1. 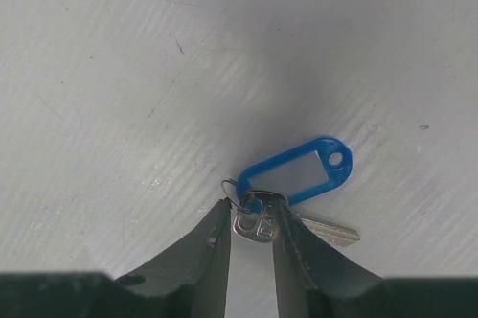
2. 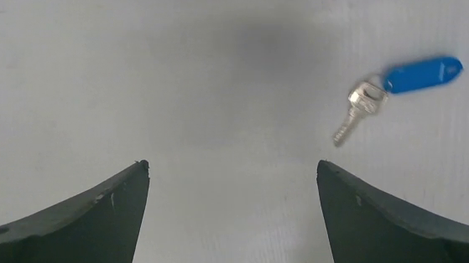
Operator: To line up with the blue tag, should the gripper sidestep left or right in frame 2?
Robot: right
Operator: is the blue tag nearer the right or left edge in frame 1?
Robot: right
